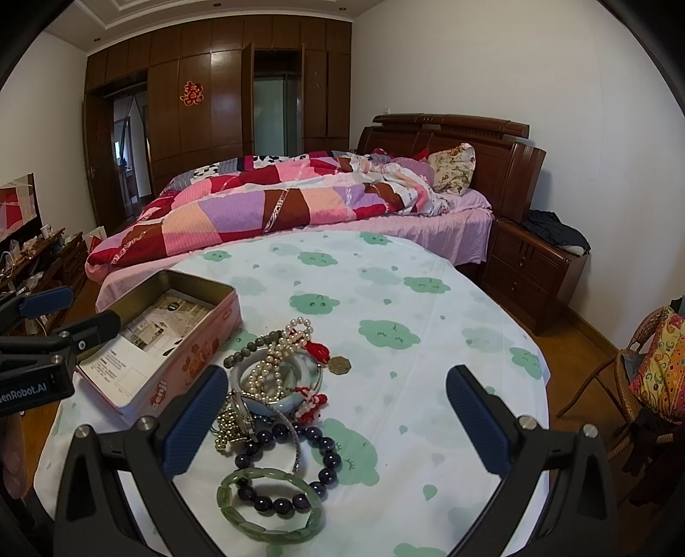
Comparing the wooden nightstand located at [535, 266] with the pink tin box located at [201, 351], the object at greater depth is the wooden nightstand.
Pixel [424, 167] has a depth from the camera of 141.9 cm.
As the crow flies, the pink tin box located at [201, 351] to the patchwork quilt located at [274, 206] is 79.3 cm.
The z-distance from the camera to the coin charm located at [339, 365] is 25.7 cm.
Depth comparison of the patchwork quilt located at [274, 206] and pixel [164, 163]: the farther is pixel [164, 163].
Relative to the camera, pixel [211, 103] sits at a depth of 227.3 cm.
